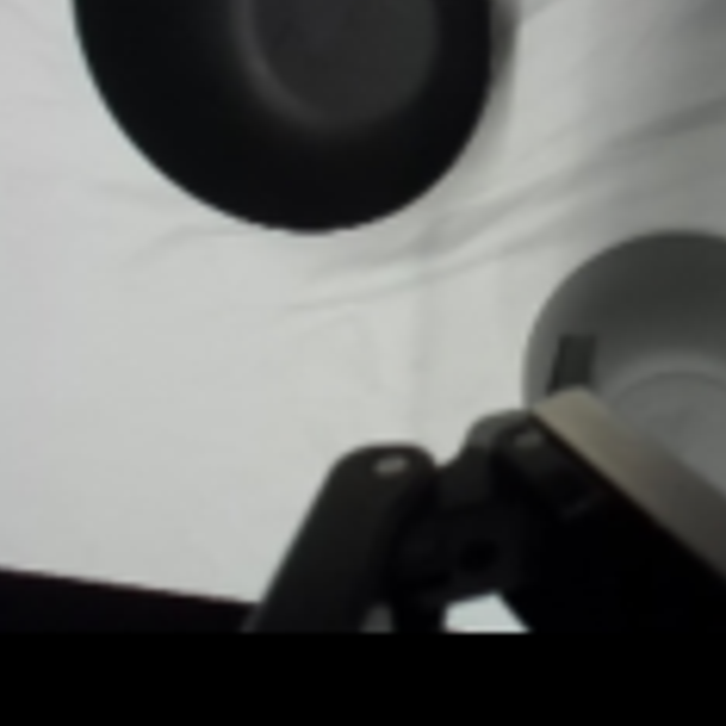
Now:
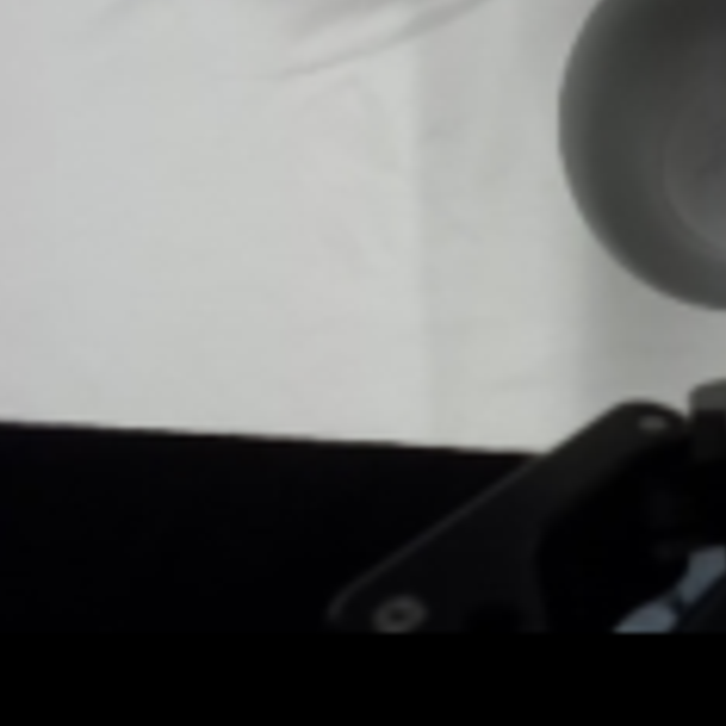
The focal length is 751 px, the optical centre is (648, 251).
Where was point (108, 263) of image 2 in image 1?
[114, 443]
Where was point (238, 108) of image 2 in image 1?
[249, 329]
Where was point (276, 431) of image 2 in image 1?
[242, 597]
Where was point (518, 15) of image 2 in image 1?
[497, 281]
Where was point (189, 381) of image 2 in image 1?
[169, 548]
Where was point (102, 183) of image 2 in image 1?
[120, 377]
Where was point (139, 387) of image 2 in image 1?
[123, 549]
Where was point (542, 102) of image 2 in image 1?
[511, 350]
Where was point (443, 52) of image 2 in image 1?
[431, 304]
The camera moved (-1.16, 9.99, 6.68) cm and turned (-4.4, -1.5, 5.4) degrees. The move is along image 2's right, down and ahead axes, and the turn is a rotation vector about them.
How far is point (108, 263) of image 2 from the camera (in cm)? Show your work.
Same point in image 1: (114, 443)
Lens distortion: small
Corrected for the turn = (114, 443) rotated by (4.4, 1.5, -5.4) degrees = (169, 426)
Shift in y = 426 - 263 = 163 px
Pixels from centre = 426 - 251 = 175 px
Depth = (focal length * move down - pixels from centre * move ahead) / shift = (751 * 9.99 - 175 * 6.68) / 163 = (7502.49 - 1169) / 163 = 6333.49 / 163 = 38.9 cm
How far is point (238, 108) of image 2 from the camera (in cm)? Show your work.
Same point in image 1: (249, 329)
Lens distortion: small
Corrected for the turn = (249, 329) rotated by (4.4, 1.5, -5.4) degrees = (283, 306)
Shift in y = 306 - 108 = 198 px
Pixels from centre = 306 - 251 = 55 px
Depth = (focal length * move down - pixels from centre * move ahead) / shift = (751 * 9.99 - 55 * 6.68) / 198 = (7502.49 - 367.4) / 198 = 7135.09 / 198 = 36.0 cm
